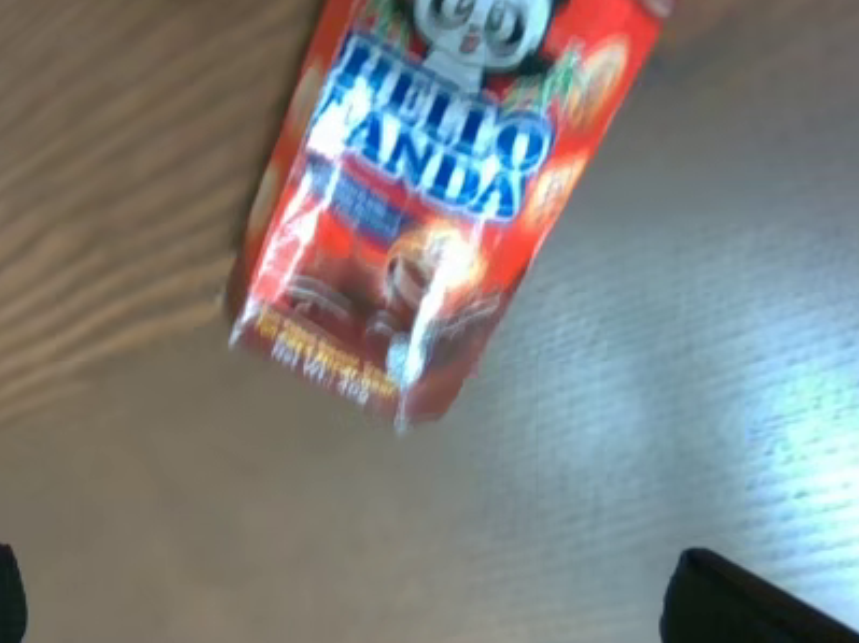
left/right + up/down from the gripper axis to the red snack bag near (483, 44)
right 32 mm, up 63 mm
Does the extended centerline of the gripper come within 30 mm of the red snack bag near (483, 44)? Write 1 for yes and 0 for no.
0
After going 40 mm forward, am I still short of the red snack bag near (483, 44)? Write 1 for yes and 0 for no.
1
